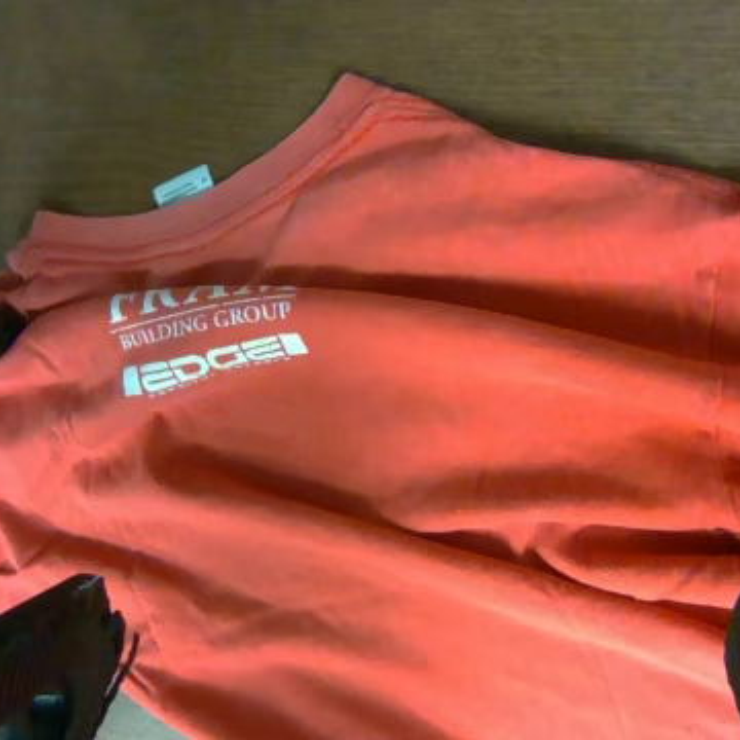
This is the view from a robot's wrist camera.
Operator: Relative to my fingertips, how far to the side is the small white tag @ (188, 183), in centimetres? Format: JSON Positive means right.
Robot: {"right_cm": -11.5}
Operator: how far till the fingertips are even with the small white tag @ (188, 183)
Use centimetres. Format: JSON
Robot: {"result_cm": 25.8}
